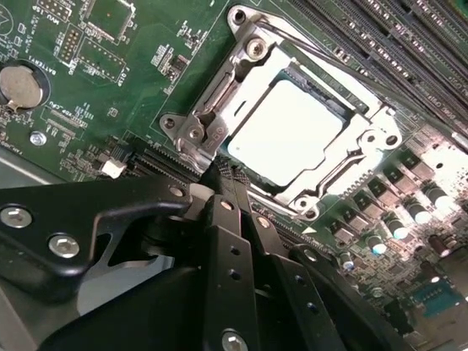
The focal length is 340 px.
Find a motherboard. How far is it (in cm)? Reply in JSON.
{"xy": [103, 88], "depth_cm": 15.7}
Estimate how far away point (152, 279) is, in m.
0.081
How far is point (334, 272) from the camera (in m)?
0.114
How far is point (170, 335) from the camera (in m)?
0.067
